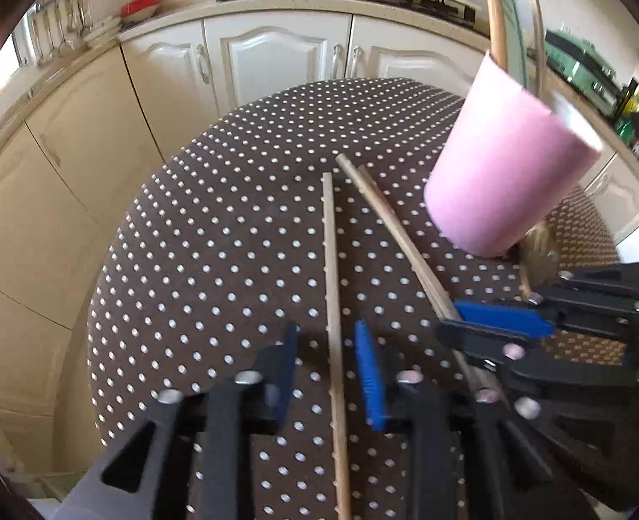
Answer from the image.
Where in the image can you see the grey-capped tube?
I can't spot any grey-capped tube.
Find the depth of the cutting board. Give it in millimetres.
I can't spot any cutting board.
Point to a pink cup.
(506, 170)
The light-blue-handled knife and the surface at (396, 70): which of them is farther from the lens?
I can't answer that: there isn't a light-blue-handled knife in the photo.
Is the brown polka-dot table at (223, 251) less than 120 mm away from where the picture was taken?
no
